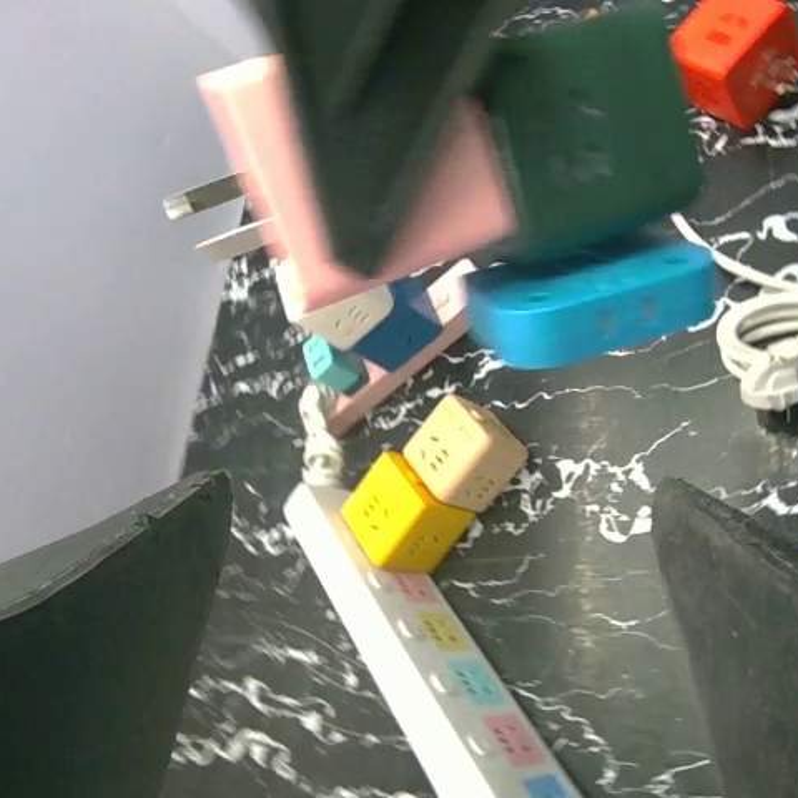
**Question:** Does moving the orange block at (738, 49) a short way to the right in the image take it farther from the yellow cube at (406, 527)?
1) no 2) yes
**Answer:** 2

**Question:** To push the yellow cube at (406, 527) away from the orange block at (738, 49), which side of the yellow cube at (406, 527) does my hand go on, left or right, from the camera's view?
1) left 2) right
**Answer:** 2

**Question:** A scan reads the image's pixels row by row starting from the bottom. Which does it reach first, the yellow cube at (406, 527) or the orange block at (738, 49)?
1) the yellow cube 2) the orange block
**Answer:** 1

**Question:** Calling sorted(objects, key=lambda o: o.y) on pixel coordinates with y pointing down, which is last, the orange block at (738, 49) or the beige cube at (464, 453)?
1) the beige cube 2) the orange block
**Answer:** 1

